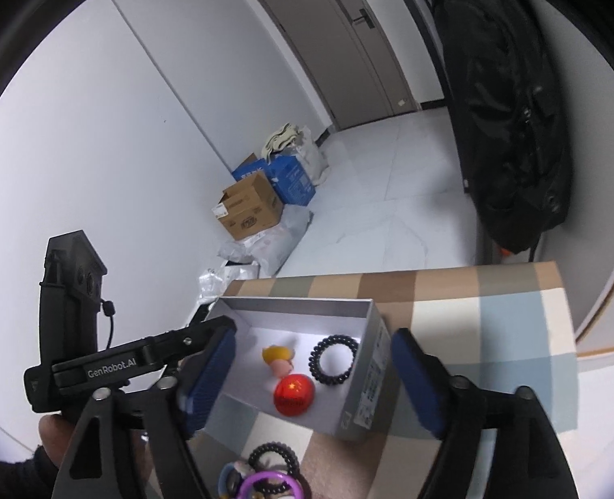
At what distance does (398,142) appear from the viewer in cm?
152.8

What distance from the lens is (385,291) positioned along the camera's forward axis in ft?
0.81

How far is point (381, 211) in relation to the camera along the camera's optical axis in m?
1.07

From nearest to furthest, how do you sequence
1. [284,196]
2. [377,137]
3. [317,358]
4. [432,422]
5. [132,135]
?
[432,422] → [317,358] → [132,135] → [284,196] → [377,137]

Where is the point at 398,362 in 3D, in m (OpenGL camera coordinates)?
(0.039, -0.047, -0.093)

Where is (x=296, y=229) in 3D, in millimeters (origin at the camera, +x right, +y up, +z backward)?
(-48, 96, -1172)

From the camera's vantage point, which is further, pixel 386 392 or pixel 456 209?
pixel 456 209

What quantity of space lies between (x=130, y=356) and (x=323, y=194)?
1395mm

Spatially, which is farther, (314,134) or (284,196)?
(314,134)

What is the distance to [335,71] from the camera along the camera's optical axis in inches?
73.87

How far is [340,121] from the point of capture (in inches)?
89.41

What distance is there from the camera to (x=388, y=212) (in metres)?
1.03

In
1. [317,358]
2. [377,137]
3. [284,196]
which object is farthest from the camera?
[377,137]

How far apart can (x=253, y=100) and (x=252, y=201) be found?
932 mm

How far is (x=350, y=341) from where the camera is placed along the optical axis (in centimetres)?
21.4

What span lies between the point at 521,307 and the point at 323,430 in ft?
0.65

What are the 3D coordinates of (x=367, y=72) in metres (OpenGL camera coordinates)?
(0.519, 1.600, -1.787)

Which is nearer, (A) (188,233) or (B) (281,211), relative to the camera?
(A) (188,233)

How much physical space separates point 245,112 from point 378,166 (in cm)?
92.4

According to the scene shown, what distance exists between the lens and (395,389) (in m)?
0.17

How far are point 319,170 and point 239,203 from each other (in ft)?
2.26

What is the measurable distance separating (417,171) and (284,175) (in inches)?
27.26

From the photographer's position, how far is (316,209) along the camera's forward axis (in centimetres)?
134.5
